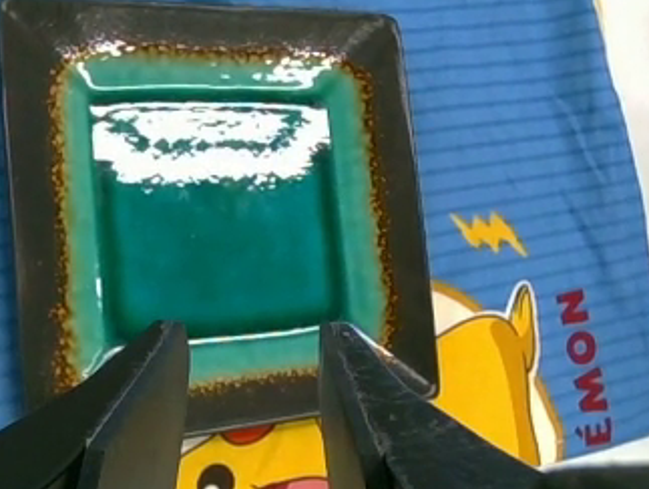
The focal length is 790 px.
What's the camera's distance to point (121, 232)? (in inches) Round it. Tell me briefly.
14 inches or so.

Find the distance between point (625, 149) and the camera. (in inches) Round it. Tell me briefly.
It's 19 inches away.

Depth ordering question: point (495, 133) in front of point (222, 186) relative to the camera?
No.

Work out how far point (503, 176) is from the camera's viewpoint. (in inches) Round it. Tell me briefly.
18 inches or so.

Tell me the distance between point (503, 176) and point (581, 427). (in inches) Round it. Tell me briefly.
Around 6 inches.

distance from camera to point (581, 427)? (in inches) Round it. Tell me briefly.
18 inches or so.

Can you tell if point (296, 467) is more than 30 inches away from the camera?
No.

